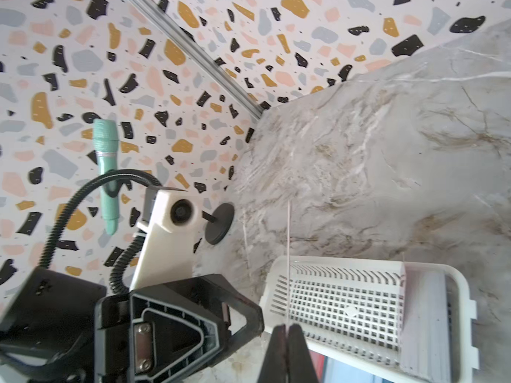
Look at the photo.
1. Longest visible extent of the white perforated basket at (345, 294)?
27.1cm.
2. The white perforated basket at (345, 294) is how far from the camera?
35.0cm.
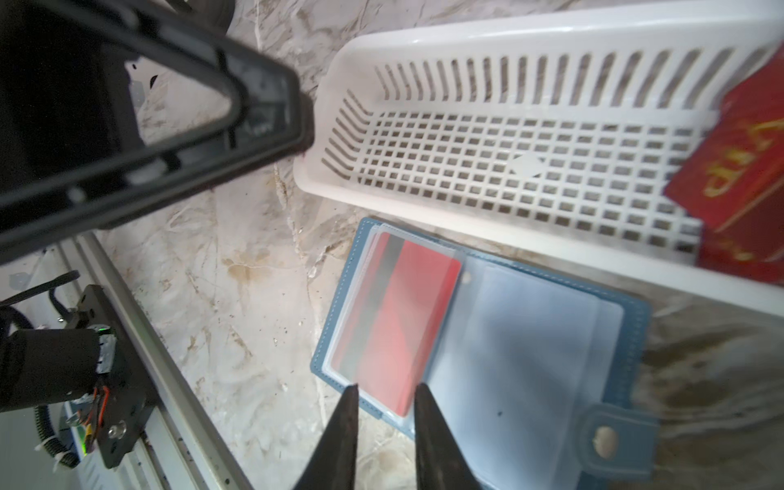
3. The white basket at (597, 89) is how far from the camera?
15.1cm.
